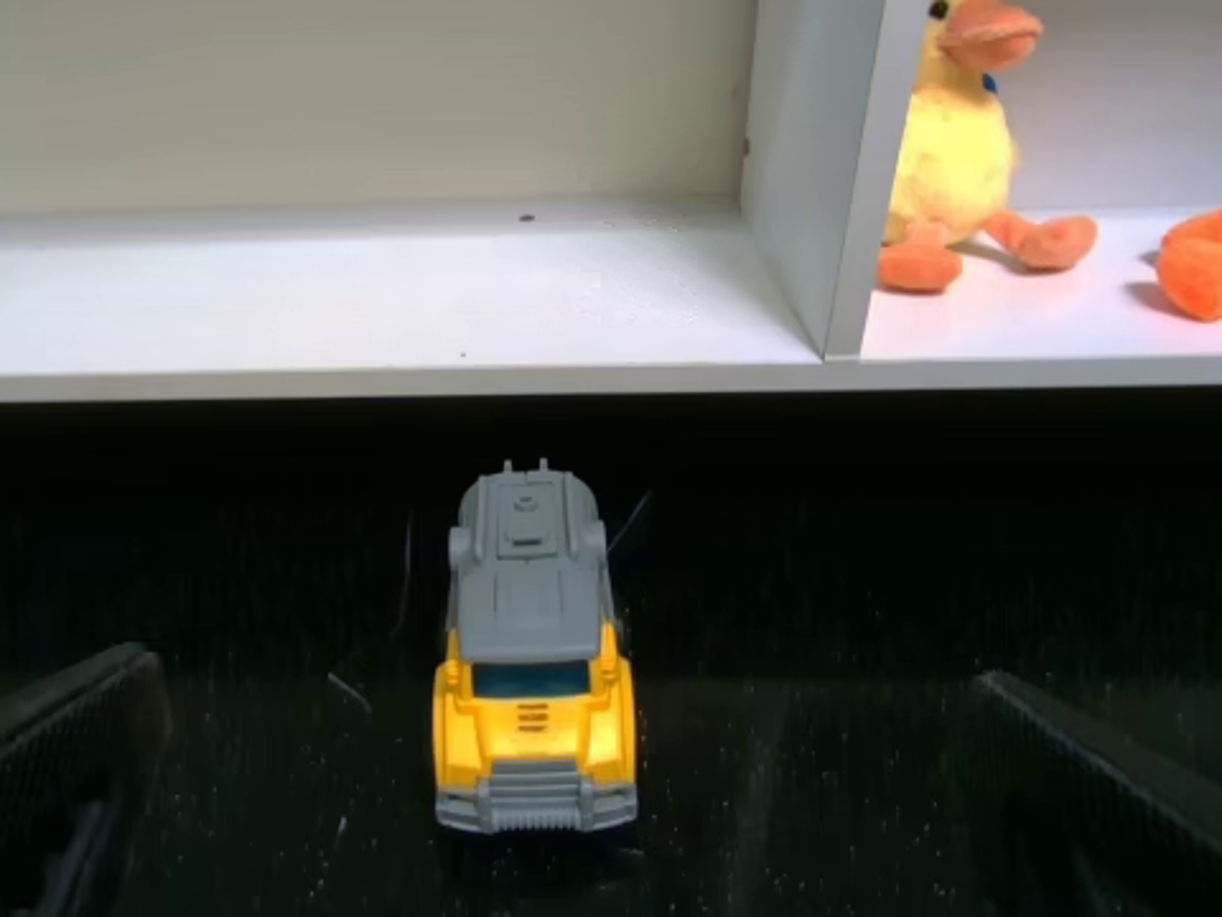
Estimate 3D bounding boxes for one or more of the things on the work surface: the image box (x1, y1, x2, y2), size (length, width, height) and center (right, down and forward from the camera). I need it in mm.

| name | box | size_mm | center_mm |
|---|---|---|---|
| yellow gray toy truck | [433, 461, 636, 833] | [94, 55, 73] | [-23, 63, 256] |

